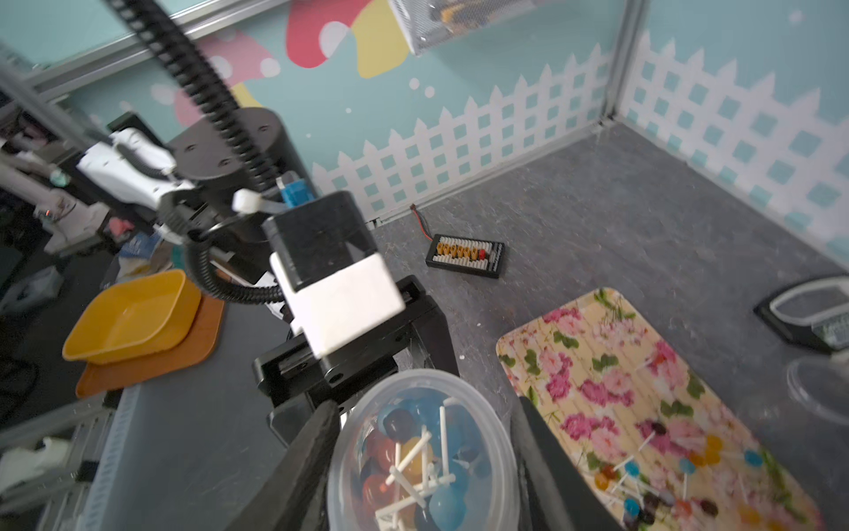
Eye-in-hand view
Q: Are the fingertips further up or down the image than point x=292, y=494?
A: The fingertips are further up in the image.
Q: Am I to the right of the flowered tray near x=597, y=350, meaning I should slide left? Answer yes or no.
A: no
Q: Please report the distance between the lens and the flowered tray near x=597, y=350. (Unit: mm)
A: Looking through the camera, the flowered tray near x=597, y=350 is about 436 millimetres away.
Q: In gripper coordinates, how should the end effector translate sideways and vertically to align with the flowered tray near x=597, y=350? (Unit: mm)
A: To line the gripper up with the flowered tray near x=597, y=350 in its own frame, it should move 262 millimetres to the right and 221 millimetres down.
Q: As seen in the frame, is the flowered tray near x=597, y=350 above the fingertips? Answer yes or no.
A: Yes.
